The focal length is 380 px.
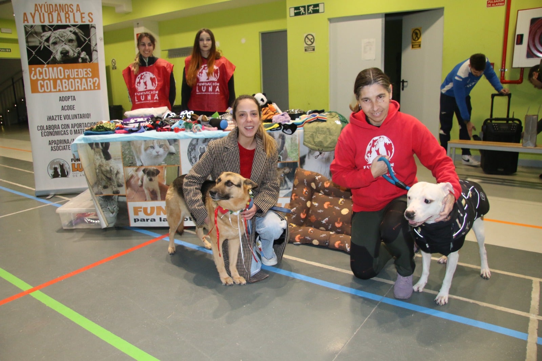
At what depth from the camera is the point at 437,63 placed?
6.35 metres

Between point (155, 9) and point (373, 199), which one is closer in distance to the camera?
point (373, 199)

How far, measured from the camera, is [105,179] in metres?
3.45

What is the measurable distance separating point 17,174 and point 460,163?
7088mm

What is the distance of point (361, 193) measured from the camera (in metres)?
2.40

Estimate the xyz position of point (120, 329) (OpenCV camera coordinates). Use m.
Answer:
(-0.82, 0.81, 2.08)

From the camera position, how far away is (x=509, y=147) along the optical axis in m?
4.64

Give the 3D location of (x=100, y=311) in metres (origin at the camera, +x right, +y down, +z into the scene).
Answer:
(-1.01, 0.78, 2.26)

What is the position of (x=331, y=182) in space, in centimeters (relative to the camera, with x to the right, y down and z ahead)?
(52, 1, 324)

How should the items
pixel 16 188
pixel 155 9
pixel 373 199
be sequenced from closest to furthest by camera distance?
1. pixel 373 199
2. pixel 16 188
3. pixel 155 9

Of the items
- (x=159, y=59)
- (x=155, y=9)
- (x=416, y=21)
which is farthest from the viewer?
(x=155, y=9)

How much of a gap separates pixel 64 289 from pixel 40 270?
0.42 metres

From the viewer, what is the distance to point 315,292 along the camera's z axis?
2.39 metres

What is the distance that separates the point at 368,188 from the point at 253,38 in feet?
24.0

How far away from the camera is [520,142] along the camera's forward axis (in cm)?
525

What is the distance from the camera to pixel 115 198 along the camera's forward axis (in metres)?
3.51

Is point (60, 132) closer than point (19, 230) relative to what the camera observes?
No

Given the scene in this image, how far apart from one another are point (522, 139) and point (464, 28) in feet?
7.30

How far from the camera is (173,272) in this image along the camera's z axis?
2.73 metres

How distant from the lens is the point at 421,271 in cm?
258

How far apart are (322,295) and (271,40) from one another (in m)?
7.45

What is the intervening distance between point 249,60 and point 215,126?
19.5 feet

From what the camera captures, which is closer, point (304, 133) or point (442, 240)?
point (442, 240)
